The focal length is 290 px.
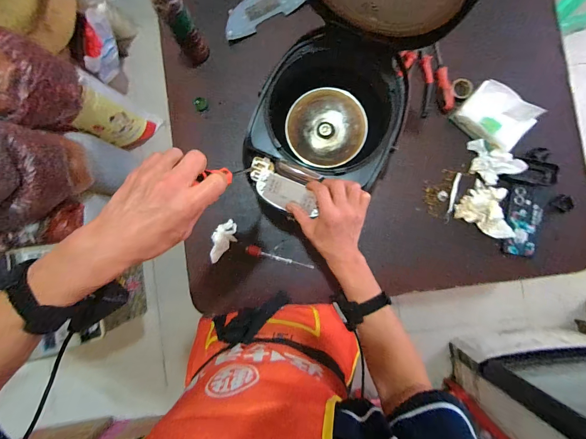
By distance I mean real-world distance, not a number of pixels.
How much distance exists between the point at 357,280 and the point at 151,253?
0.307 metres

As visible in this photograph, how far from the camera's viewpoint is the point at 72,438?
1263 mm

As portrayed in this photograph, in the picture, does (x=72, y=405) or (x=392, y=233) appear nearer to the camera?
(x=392, y=233)

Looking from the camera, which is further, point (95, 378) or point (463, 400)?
point (95, 378)

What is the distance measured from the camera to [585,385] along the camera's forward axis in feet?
3.563

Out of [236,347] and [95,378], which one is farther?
[95,378]

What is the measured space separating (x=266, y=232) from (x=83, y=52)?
3.717ft

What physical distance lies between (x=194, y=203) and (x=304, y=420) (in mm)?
256

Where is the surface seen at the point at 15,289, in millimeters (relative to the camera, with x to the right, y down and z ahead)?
(-254, 64, 268)

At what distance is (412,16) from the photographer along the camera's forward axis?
44.5 centimetres

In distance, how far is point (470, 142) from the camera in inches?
26.64

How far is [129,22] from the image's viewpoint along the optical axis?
1.460 metres

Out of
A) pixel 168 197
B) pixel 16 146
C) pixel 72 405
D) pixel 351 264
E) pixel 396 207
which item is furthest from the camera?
pixel 72 405

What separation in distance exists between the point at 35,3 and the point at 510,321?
2378mm

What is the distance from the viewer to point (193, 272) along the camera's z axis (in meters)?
0.691

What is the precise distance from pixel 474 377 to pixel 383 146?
1.187 metres

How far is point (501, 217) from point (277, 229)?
50.2 cm

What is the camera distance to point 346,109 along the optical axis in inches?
25.23

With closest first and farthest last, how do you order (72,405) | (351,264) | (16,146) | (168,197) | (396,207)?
(168,197)
(351,264)
(396,207)
(16,146)
(72,405)

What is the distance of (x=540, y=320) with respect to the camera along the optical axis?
138.5 centimetres

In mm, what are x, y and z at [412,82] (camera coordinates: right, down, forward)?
(279, -319, 683)

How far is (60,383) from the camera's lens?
1.279m

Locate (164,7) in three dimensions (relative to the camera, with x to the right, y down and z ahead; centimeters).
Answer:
(-24.6, -40.7, 56.0)
